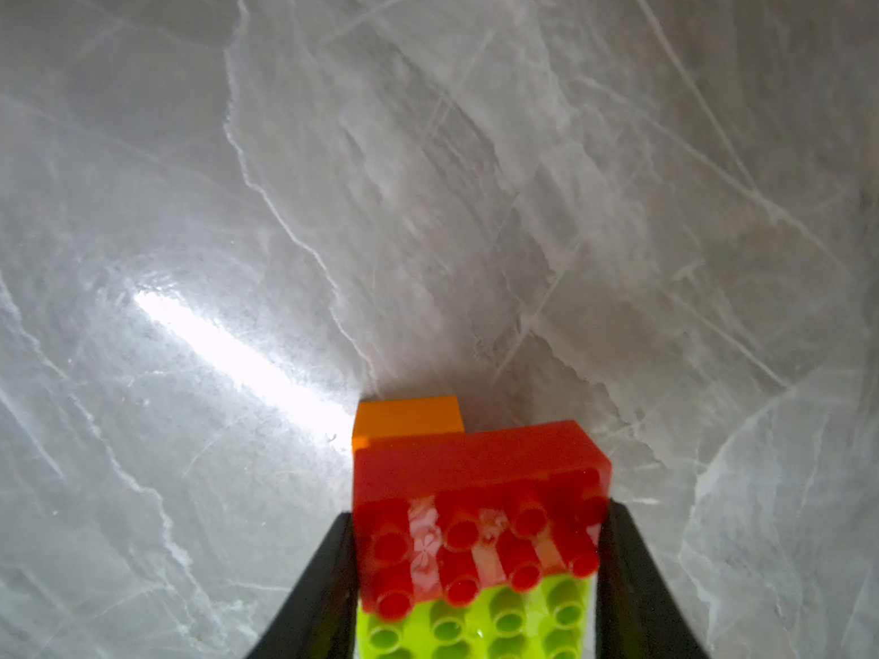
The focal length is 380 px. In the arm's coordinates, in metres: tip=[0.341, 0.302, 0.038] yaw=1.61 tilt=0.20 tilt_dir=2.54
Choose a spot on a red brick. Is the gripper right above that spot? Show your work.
Red brick: at (481, 468)
Spot straight below the gripper: (447, 535)
Error right in the picture ≈ 0.008 m
Error up in the picture ≈ 0.017 m
Picture right, in the arm's axes = (cos(yaw), sin(yaw)) = (cos(1.61), sin(1.61)) = (-0.039, 0.999)
Picture up, in the arm's axes = (-sin(yaw), cos(yaw)) = (-0.999, -0.039)
Move = error right * picture right + error up * picture up = 0.008 * (-0.039, 0.999) + 0.017 * (-0.999, -0.039) = (-0.017, 0.007) m
Target = tip + move = (0.341, 0.302) + (-0.017, 0.007) = (0.324, 0.309) m
Length of the move = sqrt((-0.017)^2 + 0.007^2) = 0.018 m
Lined up (within 0.02 m)? 0.018 < 0.02, so yes
